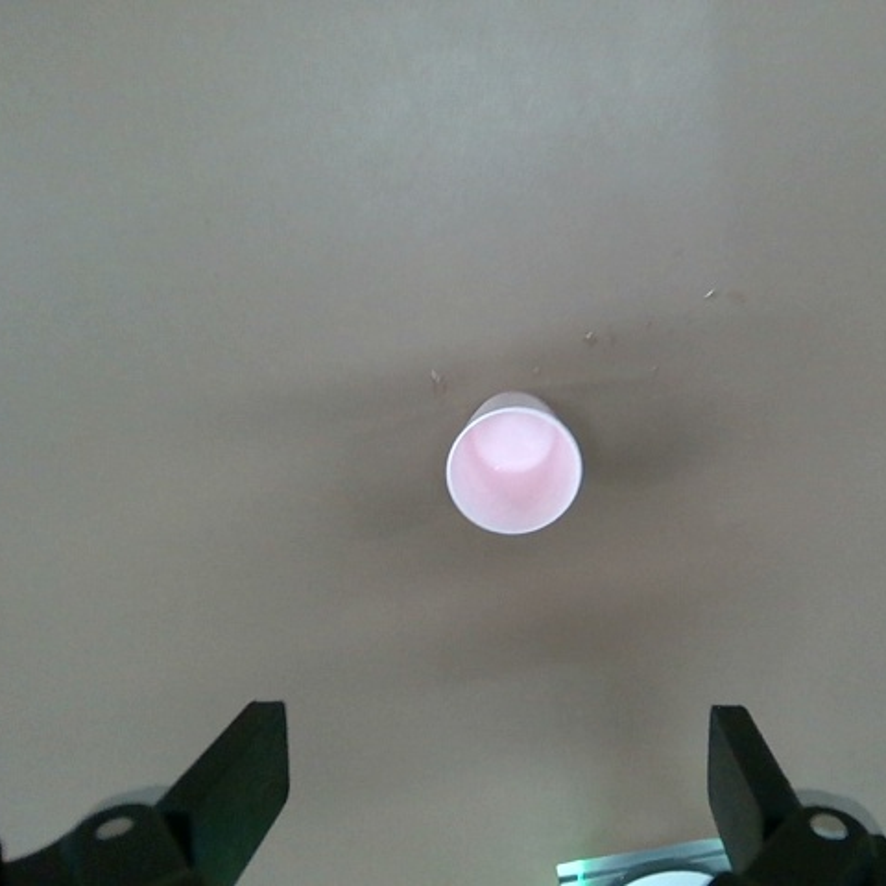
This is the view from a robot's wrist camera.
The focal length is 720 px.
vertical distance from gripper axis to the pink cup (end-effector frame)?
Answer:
up 26 mm
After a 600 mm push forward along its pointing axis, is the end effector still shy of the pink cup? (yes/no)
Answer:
no
